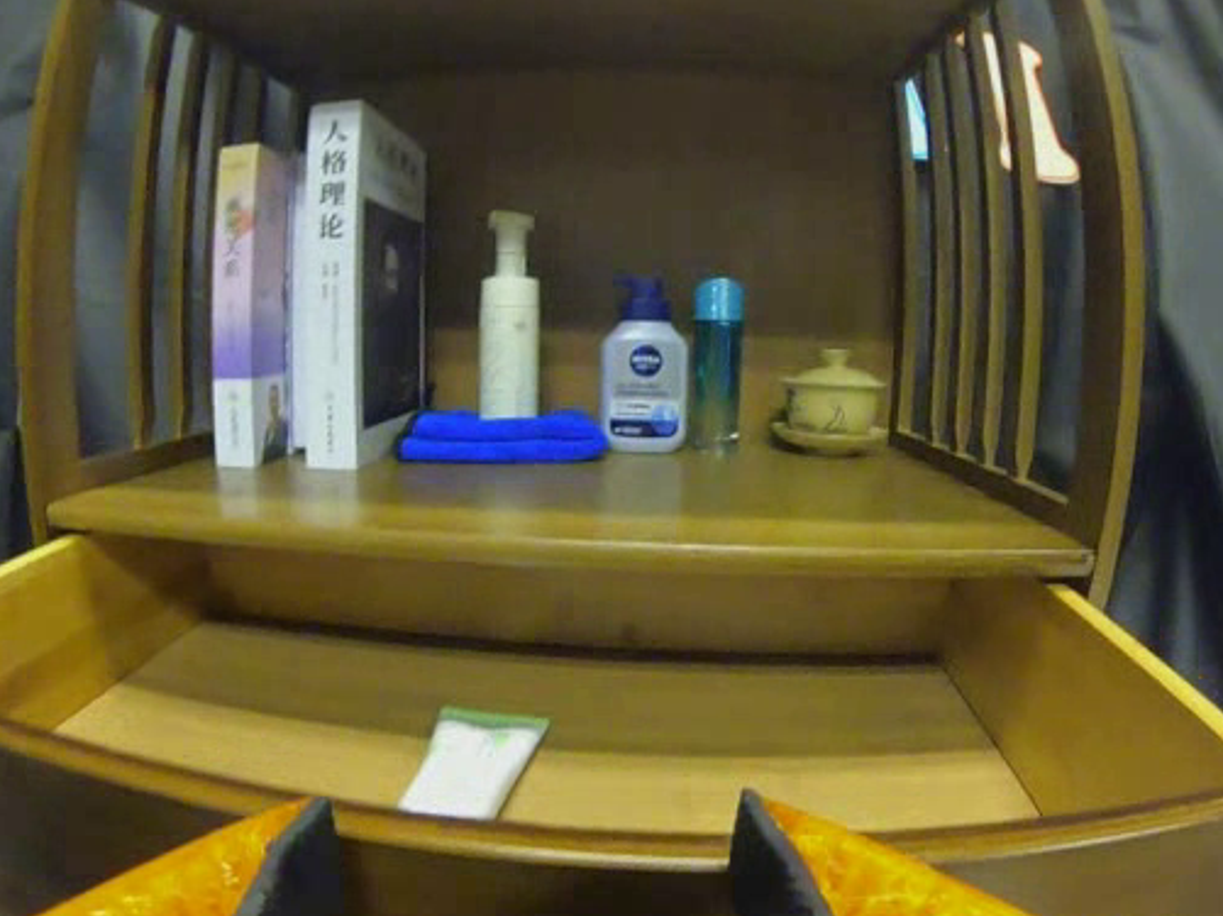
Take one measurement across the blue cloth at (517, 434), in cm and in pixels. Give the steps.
Actual size ≈ 12.9 cm
Endpoints: (404, 434), (604, 434)
Size in pixels = 604 - 404 = 200 px
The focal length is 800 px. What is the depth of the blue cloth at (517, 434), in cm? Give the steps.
Depth = focal length × actual size / size in pixels = 800 × 12.9 / 200 = 51.6 cm
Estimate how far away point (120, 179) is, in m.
0.80
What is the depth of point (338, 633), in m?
0.49
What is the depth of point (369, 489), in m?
0.42
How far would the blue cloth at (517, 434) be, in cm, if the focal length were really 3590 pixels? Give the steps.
Depth = focal length × actual size / size in pixels = 3590 × 12.9 / 200 = 231.6 cm
